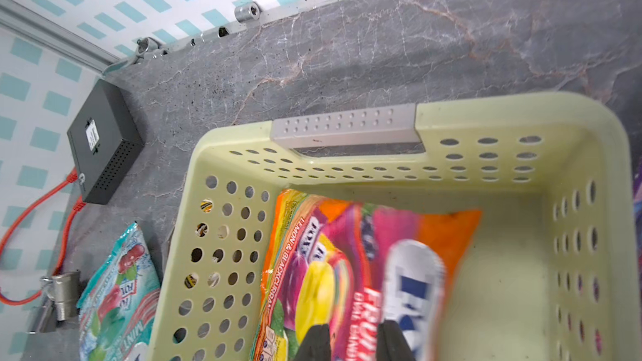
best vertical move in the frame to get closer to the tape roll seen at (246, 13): up
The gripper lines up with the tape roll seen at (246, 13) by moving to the left.
